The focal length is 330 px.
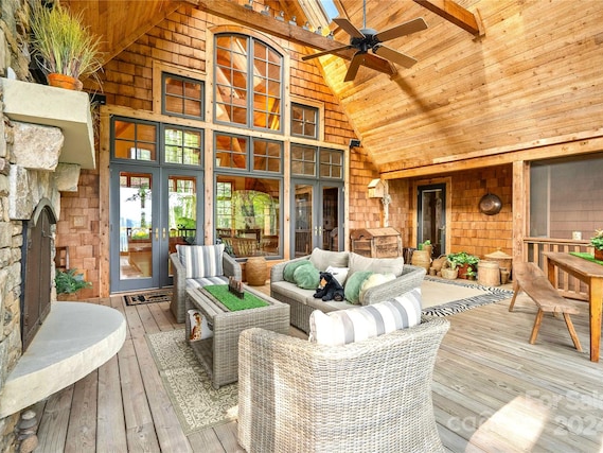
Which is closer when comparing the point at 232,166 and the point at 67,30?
the point at 67,30

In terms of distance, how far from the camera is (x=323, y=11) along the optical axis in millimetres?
6939

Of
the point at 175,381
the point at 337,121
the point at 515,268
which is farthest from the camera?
the point at 337,121

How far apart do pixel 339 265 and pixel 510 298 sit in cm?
304

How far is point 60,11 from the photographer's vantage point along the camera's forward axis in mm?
2206

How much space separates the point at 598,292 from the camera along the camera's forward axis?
9.84 ft

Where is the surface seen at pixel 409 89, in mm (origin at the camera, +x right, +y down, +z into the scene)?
(2016, -2557, 6179)

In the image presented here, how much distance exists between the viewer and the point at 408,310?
1.66 meters

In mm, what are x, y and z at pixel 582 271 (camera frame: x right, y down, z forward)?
(2640, 419, 3140)

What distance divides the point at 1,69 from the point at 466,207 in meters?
8.44

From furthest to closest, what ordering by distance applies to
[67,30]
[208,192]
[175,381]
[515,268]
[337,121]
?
[337,121] > [208,192] > [515,268] > [175,381] > [67,30]

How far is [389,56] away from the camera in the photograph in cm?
444

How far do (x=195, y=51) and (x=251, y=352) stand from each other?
19.4 ft

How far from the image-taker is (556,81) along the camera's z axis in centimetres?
467

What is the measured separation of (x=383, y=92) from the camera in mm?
6621

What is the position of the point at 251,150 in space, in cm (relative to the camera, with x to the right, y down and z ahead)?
(-100, -152, 653)

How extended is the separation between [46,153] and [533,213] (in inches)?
267

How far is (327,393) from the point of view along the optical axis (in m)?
1.36

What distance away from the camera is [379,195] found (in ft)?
26.6

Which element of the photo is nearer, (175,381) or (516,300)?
(175,381)

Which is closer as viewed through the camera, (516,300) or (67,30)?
(67,30)

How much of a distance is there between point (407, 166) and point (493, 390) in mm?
5885

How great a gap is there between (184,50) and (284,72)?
2.09 meters
